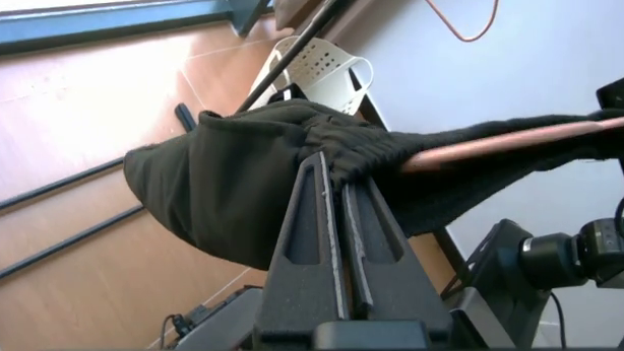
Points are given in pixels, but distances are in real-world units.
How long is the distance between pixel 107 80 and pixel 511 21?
143.7 cm

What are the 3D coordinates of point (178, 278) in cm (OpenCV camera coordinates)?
(-43.1, 33.2, 103.9)

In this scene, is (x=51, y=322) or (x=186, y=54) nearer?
(x=51, y=322)

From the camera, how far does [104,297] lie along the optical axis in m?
0.917

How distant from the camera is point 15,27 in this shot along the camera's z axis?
968 mm

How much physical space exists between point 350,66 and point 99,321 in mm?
1220

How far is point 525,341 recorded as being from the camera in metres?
0.508

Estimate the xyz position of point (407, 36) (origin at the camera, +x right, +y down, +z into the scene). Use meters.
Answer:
(0.417, -0.616, 1.454)

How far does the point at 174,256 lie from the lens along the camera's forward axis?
1.055 meters

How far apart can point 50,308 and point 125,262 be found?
0.206 m

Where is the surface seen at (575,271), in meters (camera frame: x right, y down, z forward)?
(0.405, 0.148, 0.503)

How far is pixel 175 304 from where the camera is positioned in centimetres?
100.9

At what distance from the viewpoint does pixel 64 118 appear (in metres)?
1.004

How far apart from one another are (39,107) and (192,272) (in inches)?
27.32

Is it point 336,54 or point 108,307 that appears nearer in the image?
point 108,307

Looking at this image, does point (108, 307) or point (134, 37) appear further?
point (134, 37)

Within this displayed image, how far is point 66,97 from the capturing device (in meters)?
1.025

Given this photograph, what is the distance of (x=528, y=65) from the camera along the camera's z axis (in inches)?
46.73

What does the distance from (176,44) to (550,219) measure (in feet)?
5.545

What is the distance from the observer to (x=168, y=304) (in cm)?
99.9

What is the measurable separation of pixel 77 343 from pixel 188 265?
346mm
